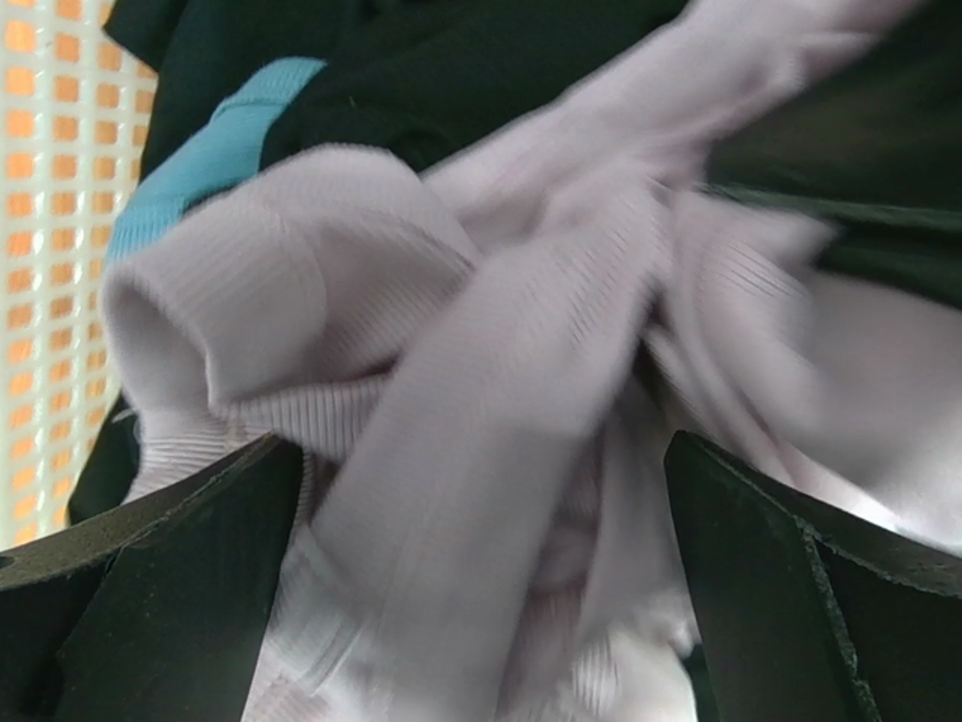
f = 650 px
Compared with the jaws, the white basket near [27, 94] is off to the left.
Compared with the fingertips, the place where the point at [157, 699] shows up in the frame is lower.
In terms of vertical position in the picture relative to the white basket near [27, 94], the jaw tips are further down.
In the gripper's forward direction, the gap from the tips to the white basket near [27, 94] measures 7.9 centimeters.
